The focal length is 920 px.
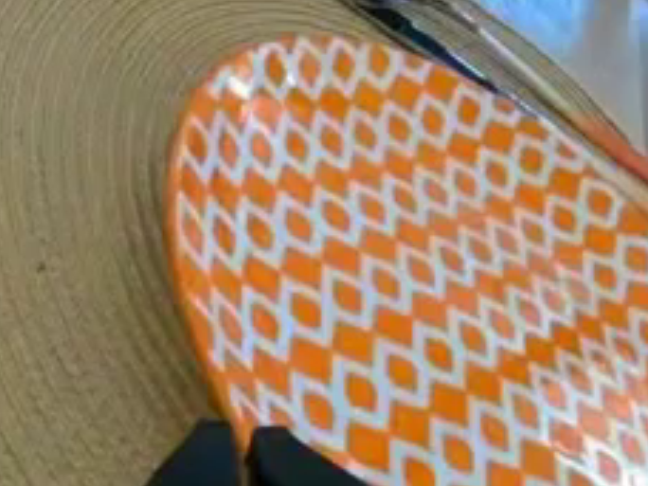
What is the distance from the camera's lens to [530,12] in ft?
1.47

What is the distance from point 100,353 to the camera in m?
0.19

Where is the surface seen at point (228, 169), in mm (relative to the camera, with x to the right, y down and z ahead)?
(-24, -18, 225)

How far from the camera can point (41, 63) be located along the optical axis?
0.23 meters

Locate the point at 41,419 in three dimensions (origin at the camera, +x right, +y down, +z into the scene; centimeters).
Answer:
(-5.5, 3.4, 17.0)

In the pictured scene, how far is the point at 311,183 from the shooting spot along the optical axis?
9.90 inches

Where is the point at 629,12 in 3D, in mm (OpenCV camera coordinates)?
(157, -120, 529)

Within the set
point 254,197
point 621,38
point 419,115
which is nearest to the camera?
point 254,197

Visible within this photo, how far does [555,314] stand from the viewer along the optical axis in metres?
0.28

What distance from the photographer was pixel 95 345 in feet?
0.62

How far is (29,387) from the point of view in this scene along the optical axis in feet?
0.57

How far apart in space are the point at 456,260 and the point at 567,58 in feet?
0.66

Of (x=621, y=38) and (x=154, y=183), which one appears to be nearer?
(x=154, y=183)

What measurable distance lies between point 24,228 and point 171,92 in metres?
0.07

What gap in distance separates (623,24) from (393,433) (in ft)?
1.19

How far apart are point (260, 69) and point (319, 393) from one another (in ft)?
0.30

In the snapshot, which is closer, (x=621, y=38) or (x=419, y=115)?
(x=419, y=115)

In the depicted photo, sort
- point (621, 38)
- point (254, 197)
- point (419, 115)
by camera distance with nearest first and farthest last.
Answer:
point (254, 197) → point (419, 115) → point (621, 38)

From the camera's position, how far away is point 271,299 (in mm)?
215

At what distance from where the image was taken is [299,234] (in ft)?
0.78

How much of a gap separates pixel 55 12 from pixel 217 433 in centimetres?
18.4

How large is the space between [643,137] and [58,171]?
0.973ft
